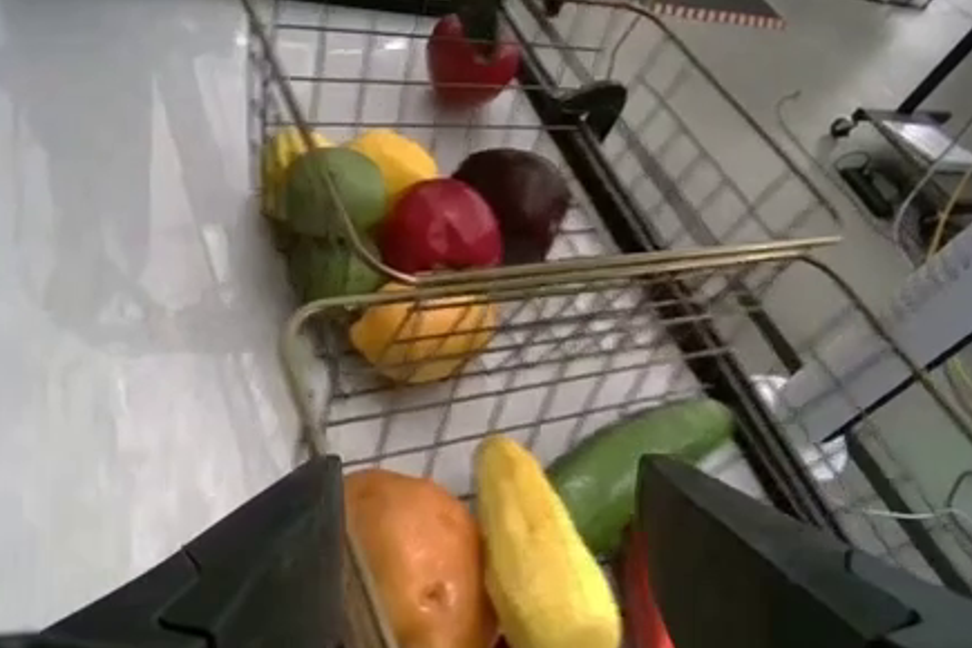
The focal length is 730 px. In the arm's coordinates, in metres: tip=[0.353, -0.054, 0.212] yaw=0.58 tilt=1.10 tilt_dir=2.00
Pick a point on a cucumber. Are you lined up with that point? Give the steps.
Cucumber: at (599, 479)
Going straight down, the gripper lands: below the image
Gap right in the image: about 0.128 m
Gap up in the image: about 0.129 m
Image right, in the arm's axes = (cos(yaw), sin(yaw)) = (cos(0.58), sin(0.58)) = (0.836, 0.548)
Image up, in the arm's axes = (-sin(yaw), cos(yaw)) = (-0.548, 0.836)
Move = gap right * image right + gap up * image up = 0.128 * (0.836, 0.548) + 0.129 * (-0.548, 0.836) = (0.036, 0.178) m
Goal = tip + move = (0.353, -0.054) + (0.036, 0.178) = (0.389, 0.124) m
Length of the move = sqrt(0.036^2 + 0.178^2) = 0.182 m
Lined up (within 0.02 m)? 0.182 >= 0.02, so no
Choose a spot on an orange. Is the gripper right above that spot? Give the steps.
Orange: at (401, 157)
Going straight down, the gripper lands: below the image
Gap right in the image: about 0.020 m
Gap up in the image: about 0.321 m
Image right, in the arm's axes = (cos(yaw), sin(yaw)) = (cos(0.58), sin(0.58)) = (0.836, 0.548)
Image up, in the arm's axes = (-sin(yaw), cos(yaw)) = (-0.548, 0.836)
Move = gap right * image right + gap up * image up = 0.020 * (0.836, 0.548) + 0.321 * (-0.548, 0.836) = (-0.159, 0.279) m
Goal = tip + move = (0.353, -0.054) + (-0.159, 0.279) = (0.194, 0.225) m
Length of the move = sqrt((-0.159)^2 + 0.279^2) = 0.321 m
Lined up (within 0.02 m)? 0.321 >= 0.02, so no
